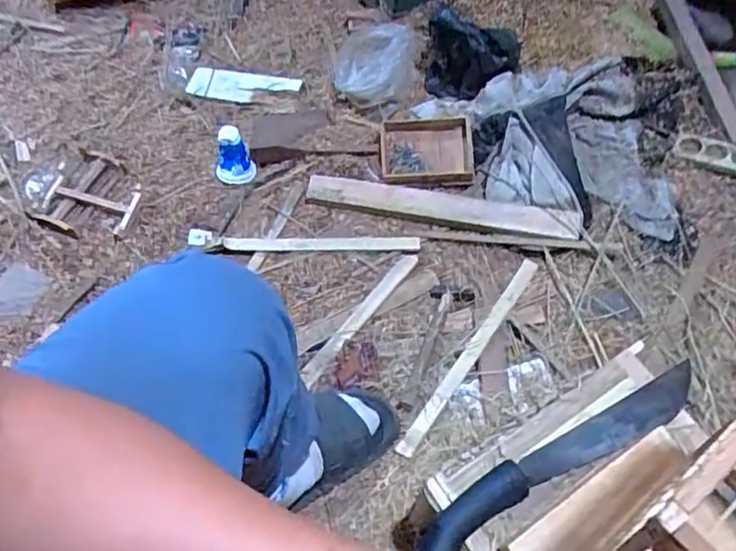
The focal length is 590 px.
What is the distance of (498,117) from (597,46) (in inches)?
14.14

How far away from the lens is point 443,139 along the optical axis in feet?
3.415

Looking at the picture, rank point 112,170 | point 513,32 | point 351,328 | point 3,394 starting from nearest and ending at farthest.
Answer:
point 3,394, point 351,328, point 112,170, point 513,32

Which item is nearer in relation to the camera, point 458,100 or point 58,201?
point 58,201

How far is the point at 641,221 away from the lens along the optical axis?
99.8 cm

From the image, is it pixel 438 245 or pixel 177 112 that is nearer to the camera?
pixel 438 245

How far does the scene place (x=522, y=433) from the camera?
1.958 ft

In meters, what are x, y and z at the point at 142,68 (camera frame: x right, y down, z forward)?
(-0.451, -0.414, 1.182)

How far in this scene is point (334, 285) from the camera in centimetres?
96.2

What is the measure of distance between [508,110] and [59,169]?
2.566 feet

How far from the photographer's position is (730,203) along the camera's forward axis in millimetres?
1069

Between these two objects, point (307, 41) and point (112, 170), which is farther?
point (307, 41)

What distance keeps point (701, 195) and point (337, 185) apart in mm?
672

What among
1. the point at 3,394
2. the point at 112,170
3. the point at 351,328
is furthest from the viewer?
the point at 112,170

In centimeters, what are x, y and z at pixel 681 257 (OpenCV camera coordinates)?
(52.7, -3.0, 99.0)

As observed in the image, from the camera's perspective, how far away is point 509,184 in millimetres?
1016

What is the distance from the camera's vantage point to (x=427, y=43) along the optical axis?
44.87 inches

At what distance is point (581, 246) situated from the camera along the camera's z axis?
956 millimetres

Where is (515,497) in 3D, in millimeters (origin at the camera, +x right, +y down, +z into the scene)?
(138, 208, 554)

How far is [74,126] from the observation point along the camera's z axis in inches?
42.60

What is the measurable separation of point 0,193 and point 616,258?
40.80 inches

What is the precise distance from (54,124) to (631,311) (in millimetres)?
1051

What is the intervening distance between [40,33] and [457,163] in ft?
2.852
